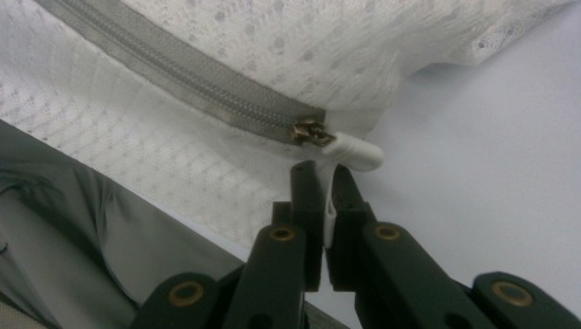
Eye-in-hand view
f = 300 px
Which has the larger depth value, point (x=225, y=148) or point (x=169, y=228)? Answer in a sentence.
Between point (x=225, y=148) and point (x=169, y=228), the object deeper in the scene is point (x=169, y=228).
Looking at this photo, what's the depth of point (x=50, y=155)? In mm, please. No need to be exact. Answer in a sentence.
Relative to the camera, point (x=50, y=155) sits at a depth of 250 millimetres.
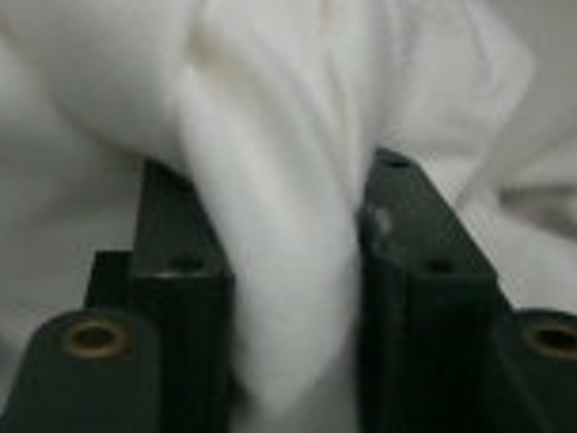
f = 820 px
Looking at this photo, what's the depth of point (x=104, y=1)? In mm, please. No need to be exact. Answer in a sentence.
Relative to the camera, point (x=104, y=1) sits at a depth of 80 millimetres.
